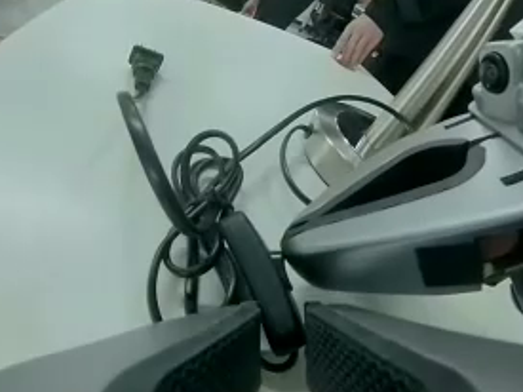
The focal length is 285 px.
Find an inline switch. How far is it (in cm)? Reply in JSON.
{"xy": [263, 271], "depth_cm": 10.7}
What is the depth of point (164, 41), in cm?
29.7
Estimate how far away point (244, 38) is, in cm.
42.2
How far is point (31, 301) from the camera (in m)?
0.081
